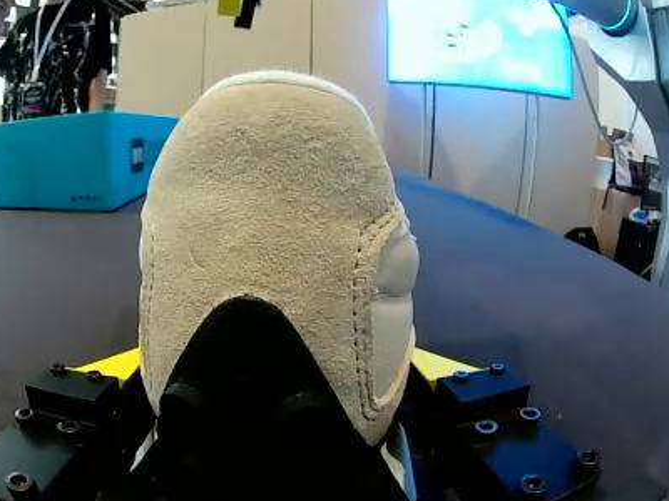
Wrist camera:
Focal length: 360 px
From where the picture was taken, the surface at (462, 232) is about 1.4 ft away.
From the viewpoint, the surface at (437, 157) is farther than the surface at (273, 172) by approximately 7.2 ft.
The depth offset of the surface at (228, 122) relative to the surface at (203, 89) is -6.9 ft.
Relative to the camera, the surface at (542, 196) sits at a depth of 7.9 ft.
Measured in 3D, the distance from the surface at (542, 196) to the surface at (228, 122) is 9.4 ft.
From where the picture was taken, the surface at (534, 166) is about 5.9 ft away.
